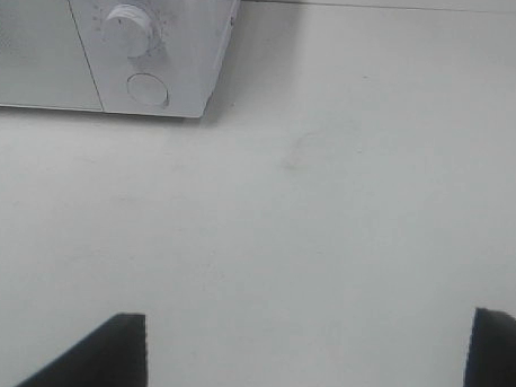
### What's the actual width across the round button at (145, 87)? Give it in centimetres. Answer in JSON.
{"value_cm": 3.5}

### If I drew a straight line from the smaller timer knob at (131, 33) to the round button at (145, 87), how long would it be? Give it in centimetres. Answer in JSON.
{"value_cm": 6.5}

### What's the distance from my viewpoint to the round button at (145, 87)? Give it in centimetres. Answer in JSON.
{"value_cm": 49.8}

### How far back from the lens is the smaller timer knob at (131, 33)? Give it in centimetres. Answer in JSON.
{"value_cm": 44.0}

